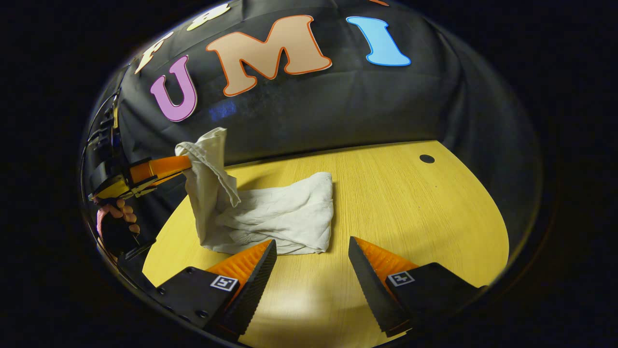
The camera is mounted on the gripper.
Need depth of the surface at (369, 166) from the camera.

Estimated at 46 centimeters.

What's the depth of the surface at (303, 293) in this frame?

Somewhere near 19 centimeters.

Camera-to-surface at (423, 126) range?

It's 44 centimeters away.

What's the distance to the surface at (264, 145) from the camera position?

Looks like 57 centimeters.

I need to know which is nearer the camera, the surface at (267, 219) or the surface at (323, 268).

The surface at (323, 268), I think.

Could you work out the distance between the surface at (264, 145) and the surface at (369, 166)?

Somewhere around 39 centimeters.

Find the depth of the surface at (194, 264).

26 centimeters from the camera.

